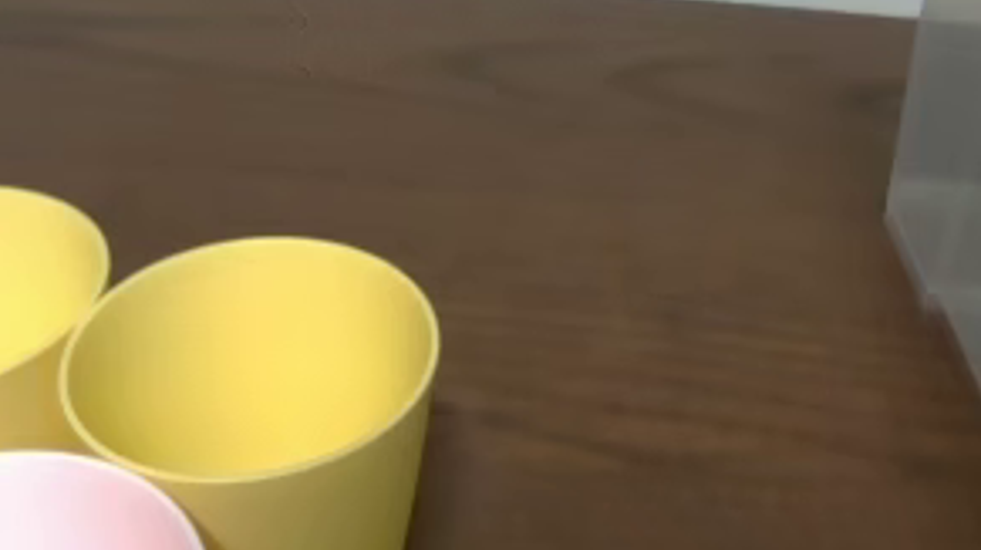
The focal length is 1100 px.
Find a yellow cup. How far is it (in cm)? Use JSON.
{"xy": [254, 355], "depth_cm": 27.4}
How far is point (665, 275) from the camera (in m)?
0.409
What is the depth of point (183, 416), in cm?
26.7
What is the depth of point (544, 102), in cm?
50.1
